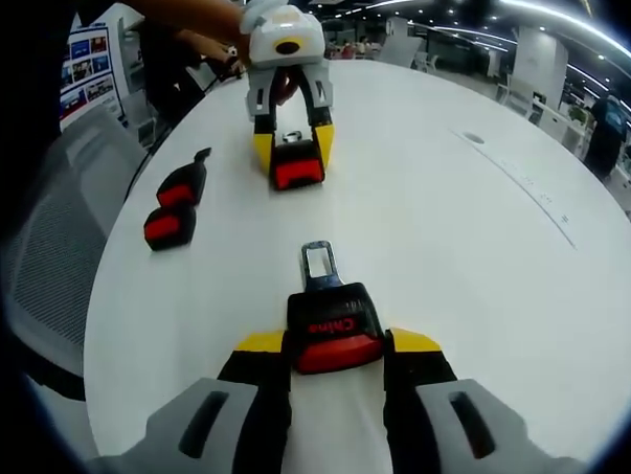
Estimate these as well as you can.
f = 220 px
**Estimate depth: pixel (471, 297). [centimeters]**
12.9

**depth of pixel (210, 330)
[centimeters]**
13.3

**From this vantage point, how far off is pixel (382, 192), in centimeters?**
21.2

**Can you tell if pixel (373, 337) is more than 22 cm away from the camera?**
no

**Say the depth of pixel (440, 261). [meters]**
0.153

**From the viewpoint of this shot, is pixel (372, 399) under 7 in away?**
yes

